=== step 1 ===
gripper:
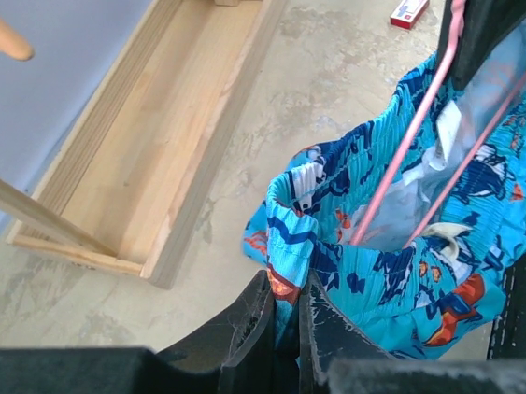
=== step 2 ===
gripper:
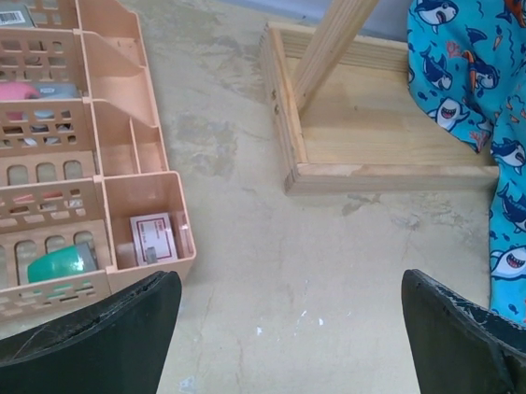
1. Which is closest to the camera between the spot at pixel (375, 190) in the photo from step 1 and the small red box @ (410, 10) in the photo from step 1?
the spot at pixel (375, 190) in the photo from step 1
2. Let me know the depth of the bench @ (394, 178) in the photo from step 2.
50.2 cm
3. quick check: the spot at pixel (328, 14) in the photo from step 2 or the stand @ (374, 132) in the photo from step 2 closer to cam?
the spot at pixel (328, 14) in the photo from step 2
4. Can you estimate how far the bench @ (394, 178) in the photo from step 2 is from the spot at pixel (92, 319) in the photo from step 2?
45.8 cm
